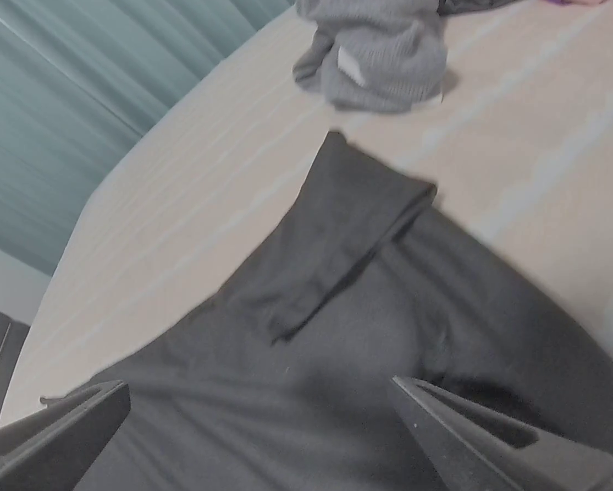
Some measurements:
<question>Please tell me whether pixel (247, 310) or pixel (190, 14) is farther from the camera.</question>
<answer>pixel (190, 14)</answer>
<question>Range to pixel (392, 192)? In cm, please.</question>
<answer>17.4 cm</answer>
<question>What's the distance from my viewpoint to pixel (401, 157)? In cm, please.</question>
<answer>20.0 cm</answer>
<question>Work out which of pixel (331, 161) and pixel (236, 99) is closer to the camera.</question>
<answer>pixel (331, 161)</answer>
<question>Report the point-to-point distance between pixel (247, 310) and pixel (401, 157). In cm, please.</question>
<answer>15.3 cm</answer>
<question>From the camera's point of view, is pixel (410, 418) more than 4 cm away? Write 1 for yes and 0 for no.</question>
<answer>1</answer>
